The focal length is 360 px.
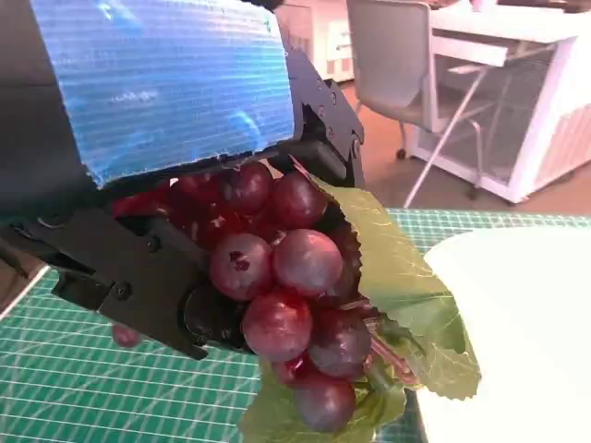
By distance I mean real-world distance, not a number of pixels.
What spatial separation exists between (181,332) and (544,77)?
1.892m

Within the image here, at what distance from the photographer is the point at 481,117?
5.744 ft

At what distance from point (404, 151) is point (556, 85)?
89.7 cm

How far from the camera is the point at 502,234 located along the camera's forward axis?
0.822 ft

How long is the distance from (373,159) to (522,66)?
89.9 centimetres

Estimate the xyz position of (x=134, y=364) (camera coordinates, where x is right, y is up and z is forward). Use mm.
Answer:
(-106, -93, 239)

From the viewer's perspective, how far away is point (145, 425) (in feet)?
0.682

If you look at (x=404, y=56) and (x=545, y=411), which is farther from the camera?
(x=404, y=56)

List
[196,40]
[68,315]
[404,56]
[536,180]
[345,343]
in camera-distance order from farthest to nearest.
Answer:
[536,180]
[404,56]
[68,315]
[345,343]
[196,40]

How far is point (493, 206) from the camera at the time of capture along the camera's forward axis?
1814 millimetres

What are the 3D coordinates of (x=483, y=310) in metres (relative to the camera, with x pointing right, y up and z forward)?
(0.135, -0.062, 0.256)

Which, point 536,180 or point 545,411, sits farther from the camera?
point 536,180

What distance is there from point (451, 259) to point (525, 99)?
5.677 ft

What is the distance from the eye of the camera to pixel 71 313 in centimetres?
27.6

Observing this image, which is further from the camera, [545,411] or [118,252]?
[545,411]

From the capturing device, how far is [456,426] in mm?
195

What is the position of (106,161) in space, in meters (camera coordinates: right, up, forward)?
(-0.029, 0.010, 0.056)

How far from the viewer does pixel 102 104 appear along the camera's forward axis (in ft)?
0.178

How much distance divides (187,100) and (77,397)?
236mm

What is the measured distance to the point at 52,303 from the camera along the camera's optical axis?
0.284 meters

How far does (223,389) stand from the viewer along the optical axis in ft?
0.737

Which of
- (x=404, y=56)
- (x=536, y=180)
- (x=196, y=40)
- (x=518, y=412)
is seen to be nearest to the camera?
(x=196, y=40)

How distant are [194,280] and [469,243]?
22.0 centimetres
